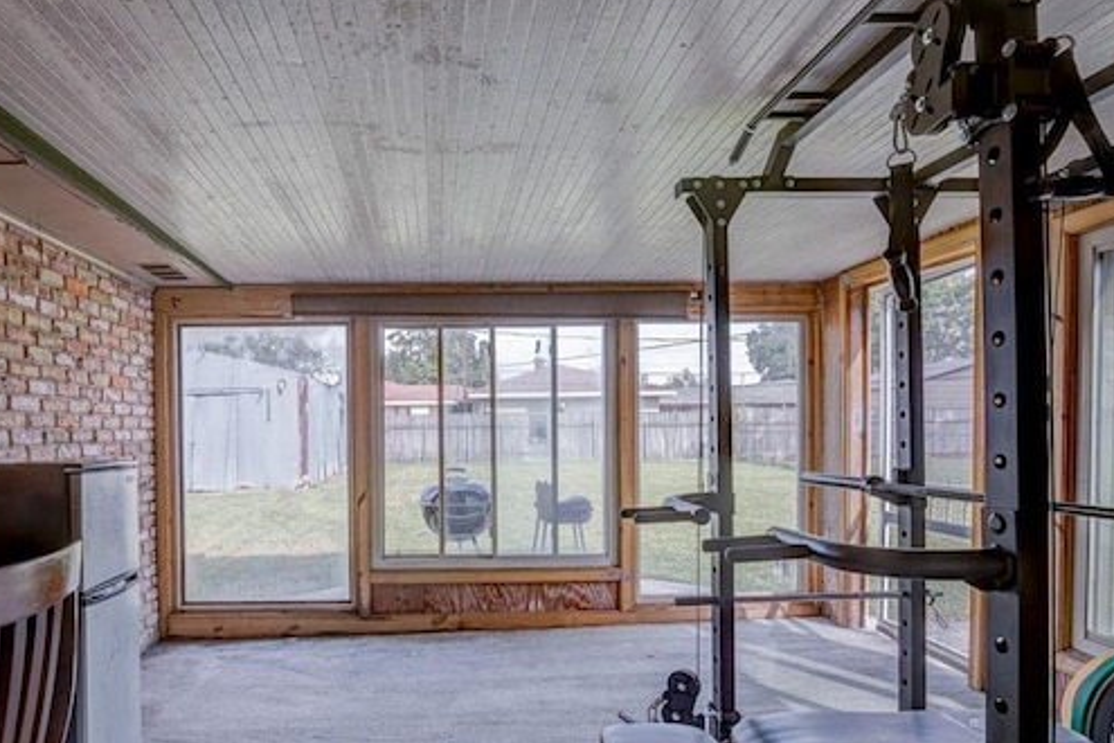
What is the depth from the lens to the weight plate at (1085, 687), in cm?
267.2
